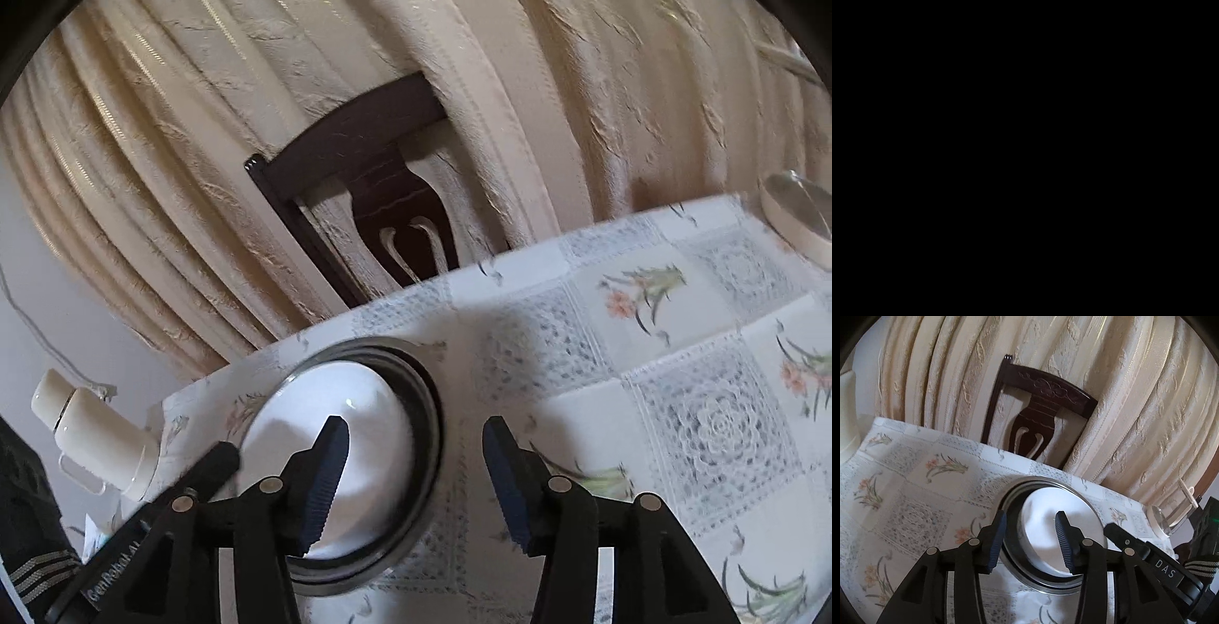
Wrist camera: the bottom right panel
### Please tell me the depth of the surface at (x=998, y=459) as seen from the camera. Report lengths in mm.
277 mm.

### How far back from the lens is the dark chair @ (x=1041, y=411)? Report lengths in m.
0.491 m.

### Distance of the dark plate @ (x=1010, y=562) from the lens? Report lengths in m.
0.112 m.

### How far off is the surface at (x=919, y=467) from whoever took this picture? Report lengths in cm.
19.5 cm.

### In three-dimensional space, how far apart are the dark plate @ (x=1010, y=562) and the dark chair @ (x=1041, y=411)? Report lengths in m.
0.495 m.

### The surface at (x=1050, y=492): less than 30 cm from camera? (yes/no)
Yes.

